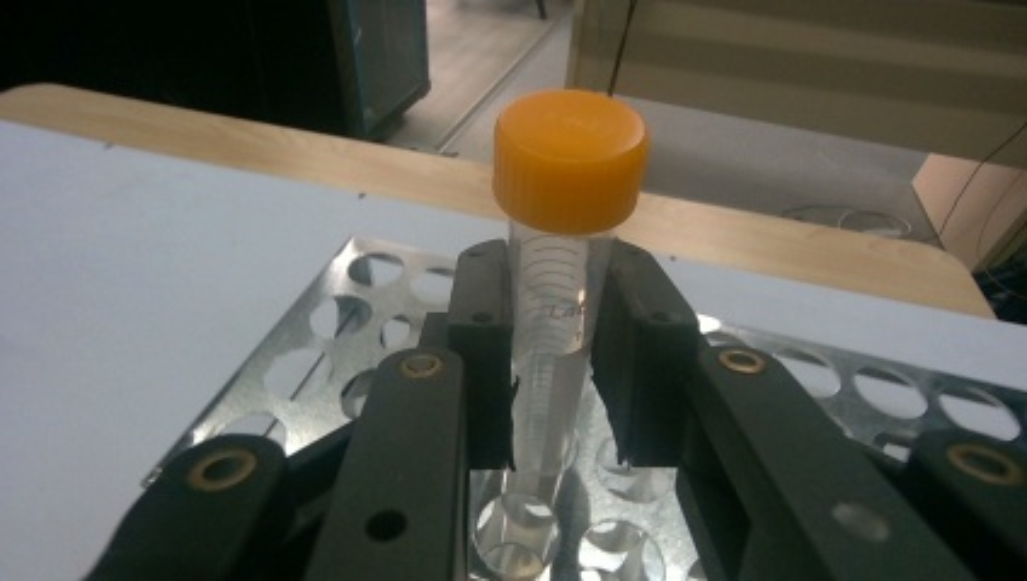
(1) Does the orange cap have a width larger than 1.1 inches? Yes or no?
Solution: no
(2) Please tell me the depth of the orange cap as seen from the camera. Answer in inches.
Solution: 2.4 inches
